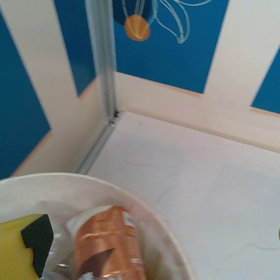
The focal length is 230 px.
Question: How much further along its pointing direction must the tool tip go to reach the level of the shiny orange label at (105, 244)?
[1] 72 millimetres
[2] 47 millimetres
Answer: 1

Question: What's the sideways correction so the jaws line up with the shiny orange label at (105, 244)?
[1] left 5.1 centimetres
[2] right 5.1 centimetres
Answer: 1

